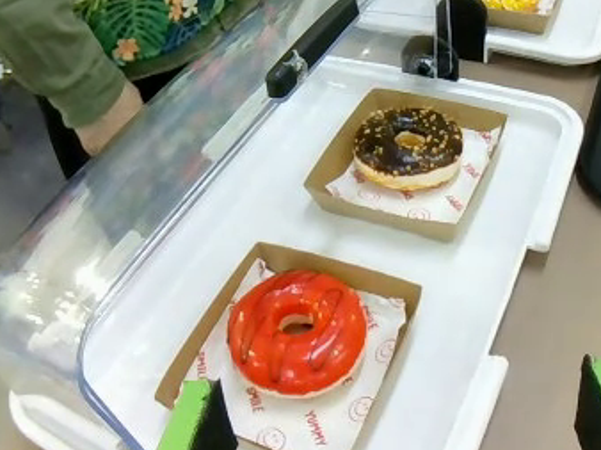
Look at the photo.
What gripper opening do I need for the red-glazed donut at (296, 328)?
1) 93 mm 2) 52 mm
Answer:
1
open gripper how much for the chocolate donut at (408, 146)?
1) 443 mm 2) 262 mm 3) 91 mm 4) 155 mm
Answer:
3
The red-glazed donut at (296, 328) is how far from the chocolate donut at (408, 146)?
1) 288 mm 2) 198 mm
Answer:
2
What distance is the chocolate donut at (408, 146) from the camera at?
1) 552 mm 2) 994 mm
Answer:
1
